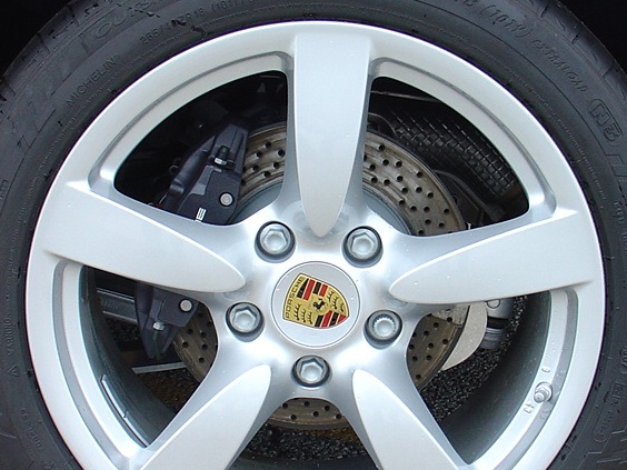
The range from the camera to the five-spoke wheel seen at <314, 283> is 136 centimeters.
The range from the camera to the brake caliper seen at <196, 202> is 142 centimeters.
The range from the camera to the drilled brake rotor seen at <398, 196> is 147 centimeters.
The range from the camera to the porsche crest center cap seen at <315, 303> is 137 centimeters.
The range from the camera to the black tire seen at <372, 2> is 128 centimeters.
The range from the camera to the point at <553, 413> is 137 centimeters.
